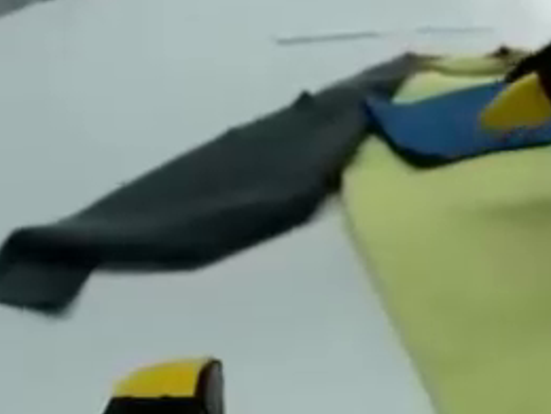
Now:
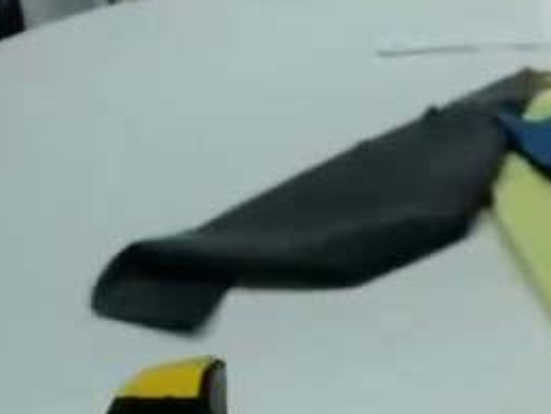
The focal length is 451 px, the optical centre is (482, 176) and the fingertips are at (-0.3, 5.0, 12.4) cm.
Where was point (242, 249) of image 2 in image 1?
[109, 233]
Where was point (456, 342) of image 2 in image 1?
[288, 324]
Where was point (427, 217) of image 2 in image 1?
[273, 200]
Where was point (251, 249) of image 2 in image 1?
[116, 233]
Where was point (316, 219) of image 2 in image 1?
[176, 204]
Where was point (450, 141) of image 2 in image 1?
[314, 125]
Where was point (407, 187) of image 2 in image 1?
[264, 172]
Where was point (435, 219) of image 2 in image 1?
[279, 202]
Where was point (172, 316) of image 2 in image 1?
[44, 298]
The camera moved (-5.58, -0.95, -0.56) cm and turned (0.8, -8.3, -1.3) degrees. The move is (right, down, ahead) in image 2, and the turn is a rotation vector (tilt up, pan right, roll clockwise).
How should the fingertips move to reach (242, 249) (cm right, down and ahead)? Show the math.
In image 1: (109, 233)
Lens distortion: too large to triangulate
Depth by eye ≈ 23.5 cm
Right of the camera ≈ -14.1 cm
Down from the camera ≈ 4.2 cm
From the fingertips = (right, down, depth) - fingertips = (-14.1, 4.2, 23.5) - (-0.3, 5.0, 12.4) = (-13.8, -0.8, 11.1) cm
Between the fingers? no
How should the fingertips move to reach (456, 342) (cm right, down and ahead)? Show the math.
In image 1: (288, 324)
Lens distortion: too large to triangulate
Depth by eye ≈ 22.0 cm
Right of the camera ≈ -1.3 cm
Down from the camera ≈ 8.5 cm
From the fingertips = (right, down, depth) - fingertips = (-1.3, 8.5, 22.0) - (-0.3, 5.0, 12.4) = (-1.0, 3.5, 9.6) cm
Between the fingers? no
